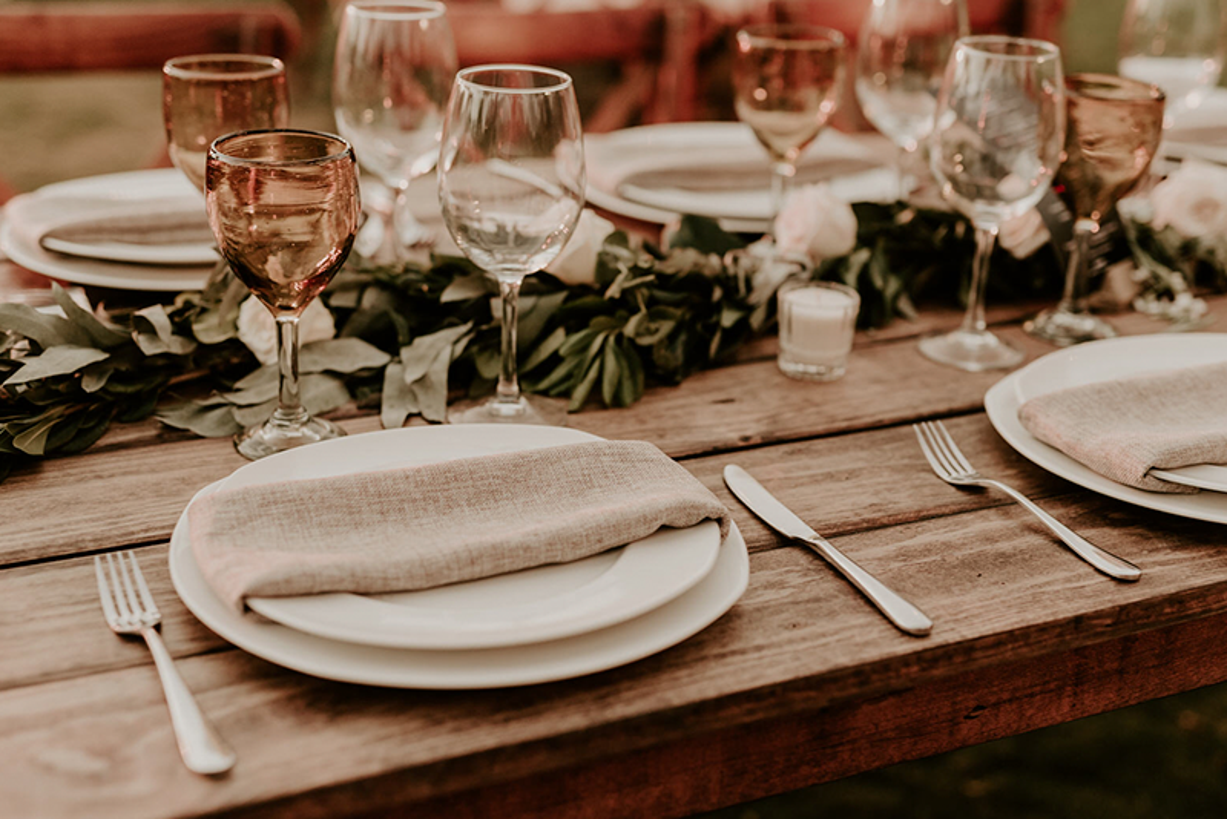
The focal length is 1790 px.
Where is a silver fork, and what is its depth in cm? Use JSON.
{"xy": [970, 477], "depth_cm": 96.7}
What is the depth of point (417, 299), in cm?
111.4
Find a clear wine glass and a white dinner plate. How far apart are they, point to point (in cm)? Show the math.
Clear wine glass: pixel (513, 195), depth: about 96.3 cm
White dinner plate: pixel (468, 661), depth: about 75.6 cm
Gap in the image plane: about 22.2 cm
Depth gap = 96.3 - 75.6 = 20.7 cm
Straight-line distance = sqrt(gap in the image plane^2 + depth gap^2) = sqrt(22.2^2 + 20.7^2) = 30.4 cm
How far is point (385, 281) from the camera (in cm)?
111.2
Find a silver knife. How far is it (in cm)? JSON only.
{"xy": [825, 551], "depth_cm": 87.5}
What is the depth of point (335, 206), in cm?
90.9
